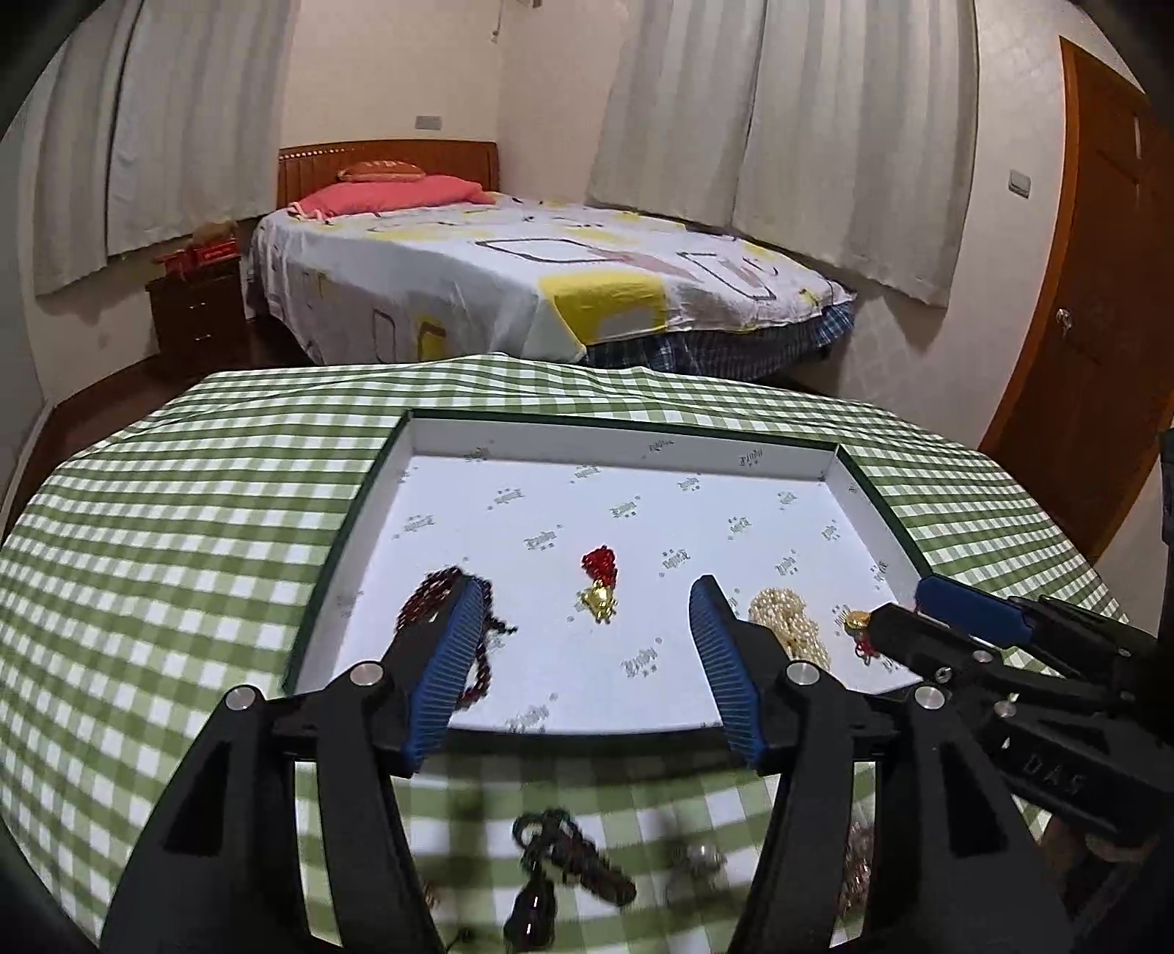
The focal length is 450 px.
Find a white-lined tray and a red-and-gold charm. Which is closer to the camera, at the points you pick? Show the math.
White-lined tray: pixel (503, 498), depth ≈ 27.2 cm
Red-and-gold charm: pixel (596, 597), depth ≈ 21.5 cm
Comparison: 21.5 < 27.2
Answer: red-and-gold charm
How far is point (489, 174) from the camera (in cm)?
229.0
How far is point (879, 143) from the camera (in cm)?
97.3
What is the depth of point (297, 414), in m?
0.315
